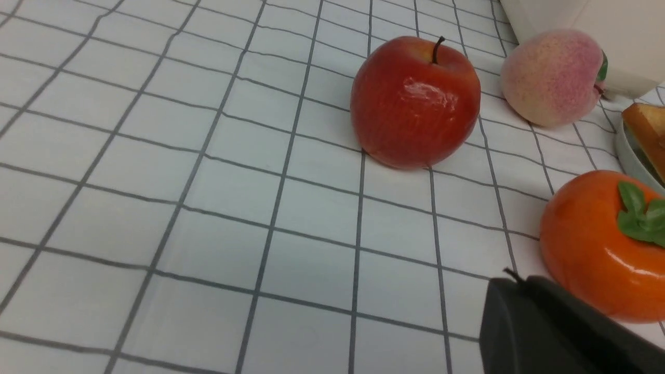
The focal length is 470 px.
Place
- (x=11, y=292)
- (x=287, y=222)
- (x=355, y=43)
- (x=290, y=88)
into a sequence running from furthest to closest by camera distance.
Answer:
(x=355, y=43) → (x=290, y=88) → (x=287, y=222) → (x=11, y=292)

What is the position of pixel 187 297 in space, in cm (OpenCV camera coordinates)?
(-6.5, 4.6, 20.6)

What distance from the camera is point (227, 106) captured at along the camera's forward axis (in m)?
0.302

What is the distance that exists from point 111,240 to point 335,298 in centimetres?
10.7

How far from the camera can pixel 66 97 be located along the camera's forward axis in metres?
0.263

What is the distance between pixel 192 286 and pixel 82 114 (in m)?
0.123

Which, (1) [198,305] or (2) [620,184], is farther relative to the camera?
(2) [620,184]

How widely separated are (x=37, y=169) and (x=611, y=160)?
418 millimetres

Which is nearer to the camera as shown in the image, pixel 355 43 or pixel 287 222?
pixel 287 222

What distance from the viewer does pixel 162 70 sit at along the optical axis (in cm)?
30.7

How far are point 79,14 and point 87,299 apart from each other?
0.724 ft

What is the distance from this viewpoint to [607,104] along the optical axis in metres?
0.453

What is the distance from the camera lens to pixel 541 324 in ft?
0.305

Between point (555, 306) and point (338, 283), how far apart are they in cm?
14.6

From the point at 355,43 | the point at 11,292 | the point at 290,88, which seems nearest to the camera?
the point at 11,292

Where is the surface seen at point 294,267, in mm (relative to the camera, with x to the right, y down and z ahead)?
(-21, 38, 235)

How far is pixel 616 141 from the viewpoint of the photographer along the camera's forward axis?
41.9cm

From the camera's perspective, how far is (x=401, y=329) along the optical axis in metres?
0.230

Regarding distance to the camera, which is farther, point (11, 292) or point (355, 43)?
point (355, 43)

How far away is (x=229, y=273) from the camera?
0.221 meters

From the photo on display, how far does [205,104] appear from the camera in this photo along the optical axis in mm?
298

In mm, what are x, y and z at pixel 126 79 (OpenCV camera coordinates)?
(-129, -70, 290)

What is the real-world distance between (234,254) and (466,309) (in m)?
0.125
